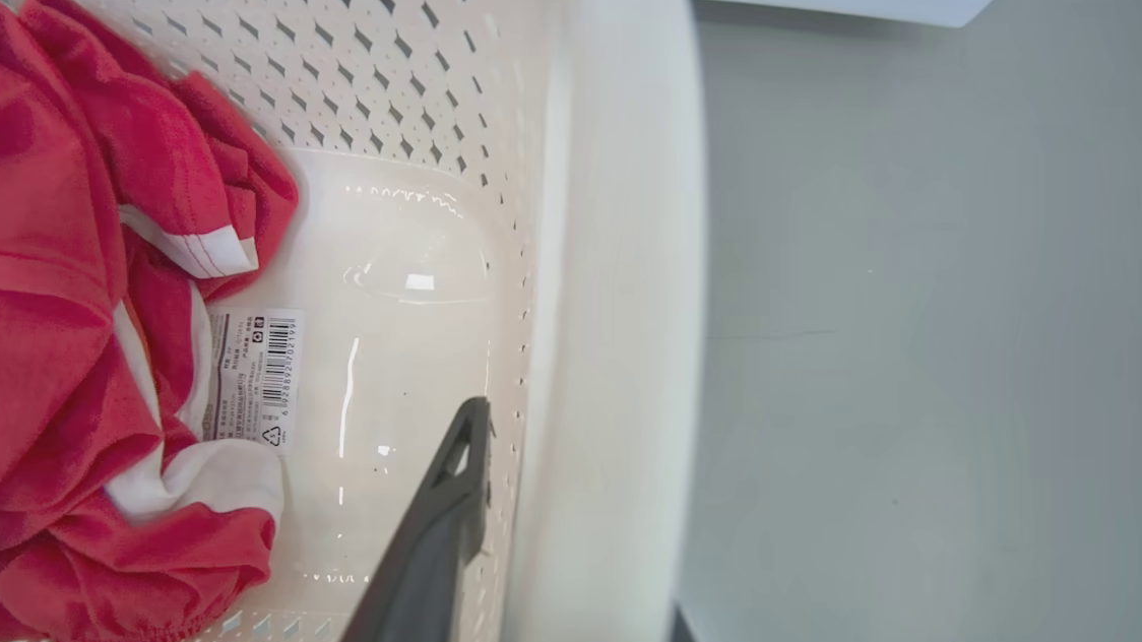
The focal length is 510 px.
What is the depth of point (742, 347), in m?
0.206
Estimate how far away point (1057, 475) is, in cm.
18.8
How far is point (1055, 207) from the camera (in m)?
0.197
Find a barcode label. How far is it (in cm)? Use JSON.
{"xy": [255, 375], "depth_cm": 18.4}
